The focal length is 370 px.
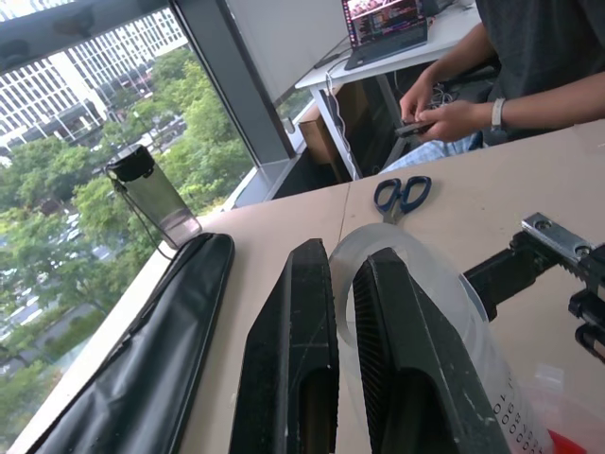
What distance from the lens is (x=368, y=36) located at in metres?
1.00

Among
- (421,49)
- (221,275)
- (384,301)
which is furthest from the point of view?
(421,49)

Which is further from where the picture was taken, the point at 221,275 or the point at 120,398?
the point at 221,275

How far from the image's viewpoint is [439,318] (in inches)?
2.75

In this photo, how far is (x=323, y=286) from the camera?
7.5cm

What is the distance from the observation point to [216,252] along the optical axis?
1.692ft

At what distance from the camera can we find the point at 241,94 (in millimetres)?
1095

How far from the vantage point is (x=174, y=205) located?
598 millimetres

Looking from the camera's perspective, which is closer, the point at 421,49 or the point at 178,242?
the point at 178,242

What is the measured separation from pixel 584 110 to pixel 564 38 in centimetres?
13.0

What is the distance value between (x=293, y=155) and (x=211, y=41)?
40.5 centimetres

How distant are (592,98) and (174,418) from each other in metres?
0.63

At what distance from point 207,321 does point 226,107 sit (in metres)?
0.86

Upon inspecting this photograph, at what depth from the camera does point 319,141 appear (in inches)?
47.21

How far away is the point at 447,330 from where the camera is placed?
6.8cm

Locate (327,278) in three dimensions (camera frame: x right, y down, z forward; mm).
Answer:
(5, 10, 78)

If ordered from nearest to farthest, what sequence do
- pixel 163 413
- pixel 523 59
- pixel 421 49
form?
pixel 163 413 → pixel 523 59 → pixel 421 49

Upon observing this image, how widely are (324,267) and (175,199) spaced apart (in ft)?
1.86

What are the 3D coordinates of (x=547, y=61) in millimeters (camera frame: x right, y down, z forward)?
(382, -270, 589)

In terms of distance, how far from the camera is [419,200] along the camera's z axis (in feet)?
1.48

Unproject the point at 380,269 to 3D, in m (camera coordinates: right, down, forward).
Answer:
(0.016, 0.008, 0.080)

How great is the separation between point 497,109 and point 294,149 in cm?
71.6

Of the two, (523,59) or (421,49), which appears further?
(421,49)
